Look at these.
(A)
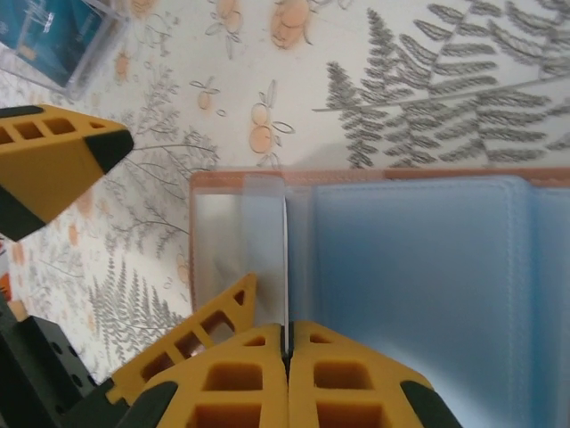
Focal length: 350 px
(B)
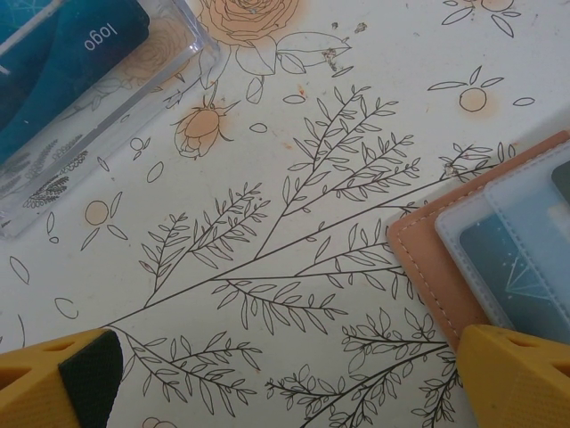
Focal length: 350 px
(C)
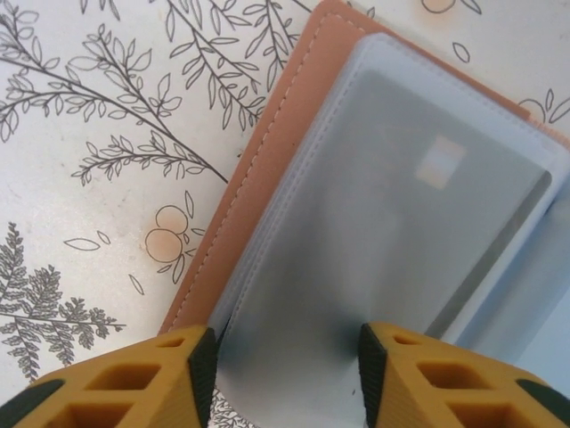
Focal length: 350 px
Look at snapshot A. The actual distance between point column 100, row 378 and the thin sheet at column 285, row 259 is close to 29 centimetres.
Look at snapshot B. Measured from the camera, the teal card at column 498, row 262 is 9 centimetres away.
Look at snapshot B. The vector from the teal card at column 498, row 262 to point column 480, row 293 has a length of 1 centimetre.
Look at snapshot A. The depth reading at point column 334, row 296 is 12 centimetres.
